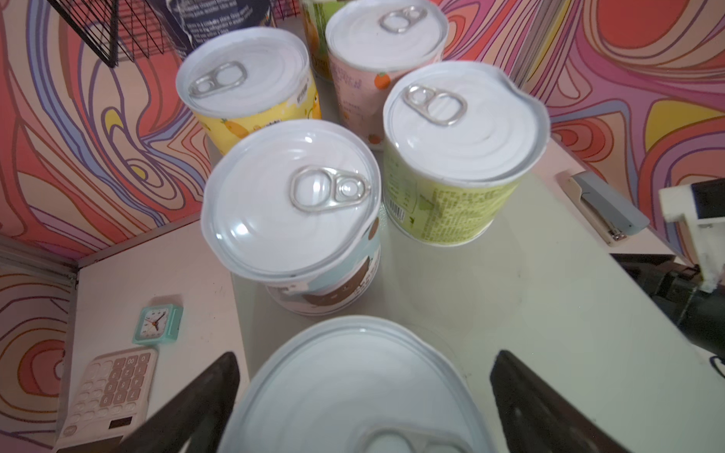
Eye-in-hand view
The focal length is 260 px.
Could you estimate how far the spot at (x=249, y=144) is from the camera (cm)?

Maybe 12.1 centimetres.

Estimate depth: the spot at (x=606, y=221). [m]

Roughly 0.506 metres from the viewpoint.

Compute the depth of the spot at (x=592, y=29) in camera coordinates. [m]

The camera is 0.536 metres from the spot at (x=592, y=29).

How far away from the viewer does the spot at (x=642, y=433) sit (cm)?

Estimated at 11.6 centimetres.

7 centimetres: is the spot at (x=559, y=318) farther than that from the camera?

yep

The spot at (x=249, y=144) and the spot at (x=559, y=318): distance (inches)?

7.0 inches or so.

